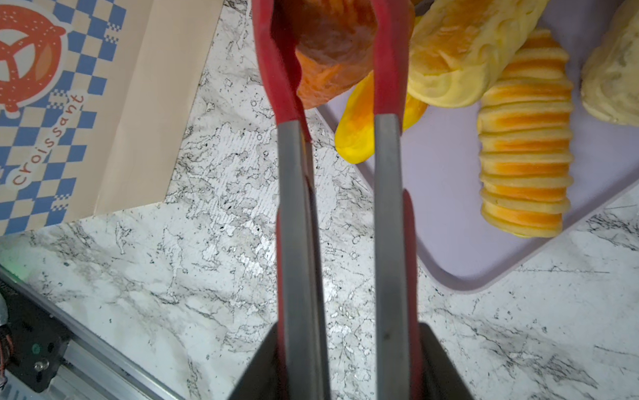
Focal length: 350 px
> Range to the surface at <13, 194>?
Roughly 23.1 cm.
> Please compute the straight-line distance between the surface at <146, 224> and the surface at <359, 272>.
22.2 cm
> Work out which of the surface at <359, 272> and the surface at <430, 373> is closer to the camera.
The surface at <430, 373>.
